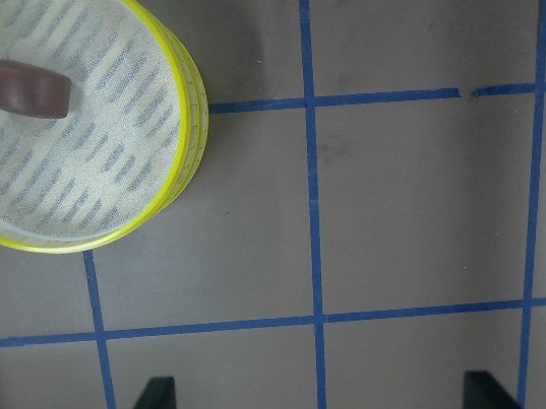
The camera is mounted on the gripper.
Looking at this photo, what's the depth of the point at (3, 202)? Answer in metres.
0.396
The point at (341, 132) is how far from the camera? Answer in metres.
0.477
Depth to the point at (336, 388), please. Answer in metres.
0.540
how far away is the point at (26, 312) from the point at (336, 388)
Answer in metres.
0.354
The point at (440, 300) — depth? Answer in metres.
0.519
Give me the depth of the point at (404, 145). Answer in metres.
0.480
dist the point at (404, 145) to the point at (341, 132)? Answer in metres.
0.067
